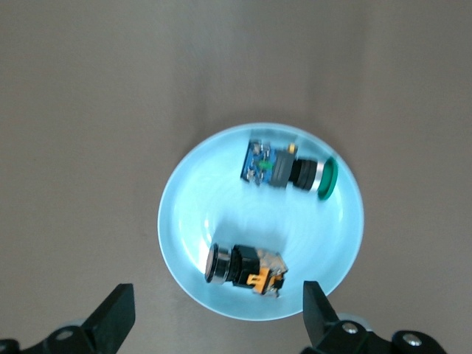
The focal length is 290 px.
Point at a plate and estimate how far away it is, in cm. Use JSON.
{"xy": [214, 214], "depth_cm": 27.0}
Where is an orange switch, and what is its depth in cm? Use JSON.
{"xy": [245, 268], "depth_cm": 24.3}
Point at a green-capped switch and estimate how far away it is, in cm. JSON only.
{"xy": [289, 169], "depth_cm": 23.5}
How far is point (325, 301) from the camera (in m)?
0.126
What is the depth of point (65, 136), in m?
0.256
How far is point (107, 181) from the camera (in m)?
0.264
